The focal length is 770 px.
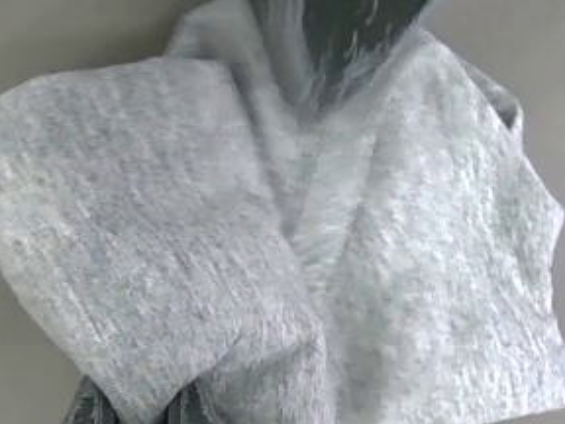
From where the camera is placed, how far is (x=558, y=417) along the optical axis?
199 millimetres

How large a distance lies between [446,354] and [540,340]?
0.023 m

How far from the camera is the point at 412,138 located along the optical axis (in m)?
0.166

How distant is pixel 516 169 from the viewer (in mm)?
171

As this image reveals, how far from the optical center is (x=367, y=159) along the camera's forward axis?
16.5 cm

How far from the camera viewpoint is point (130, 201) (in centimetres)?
13.1

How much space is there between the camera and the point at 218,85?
5.79 inches

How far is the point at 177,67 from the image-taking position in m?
0.143

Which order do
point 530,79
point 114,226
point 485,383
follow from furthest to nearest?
point 530,79
point 485,383
point 114,226

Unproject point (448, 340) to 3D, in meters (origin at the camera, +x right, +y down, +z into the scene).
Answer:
(0.035, 0.028, 0.168)

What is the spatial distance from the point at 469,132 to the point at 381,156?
1.9 cm

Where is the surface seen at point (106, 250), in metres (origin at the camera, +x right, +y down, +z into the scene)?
(-0.029, 0.006, 0.126)

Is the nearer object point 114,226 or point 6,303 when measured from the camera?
point 114,226

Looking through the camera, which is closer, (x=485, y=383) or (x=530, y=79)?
(x=485, y=383)

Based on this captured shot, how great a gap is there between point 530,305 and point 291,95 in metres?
0.083

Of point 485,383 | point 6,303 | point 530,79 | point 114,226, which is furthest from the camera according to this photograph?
point 530,79

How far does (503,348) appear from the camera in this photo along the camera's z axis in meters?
0.172

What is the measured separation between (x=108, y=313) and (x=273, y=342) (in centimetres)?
3.1

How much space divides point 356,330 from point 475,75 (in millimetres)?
60

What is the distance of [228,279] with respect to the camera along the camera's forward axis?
0.134 meters

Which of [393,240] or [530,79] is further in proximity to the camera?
[530,79]

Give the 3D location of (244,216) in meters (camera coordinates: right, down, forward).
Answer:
(-0.007, 0.001, 0.142)

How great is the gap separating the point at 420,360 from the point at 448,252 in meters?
0.023
